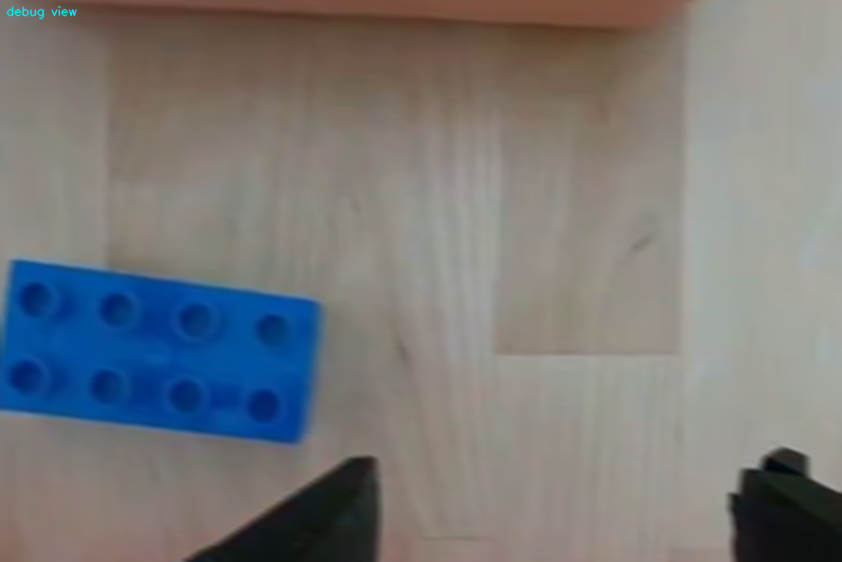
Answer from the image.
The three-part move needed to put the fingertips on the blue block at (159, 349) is 3 inches to the left, 0 inches up and 2 inches forward.
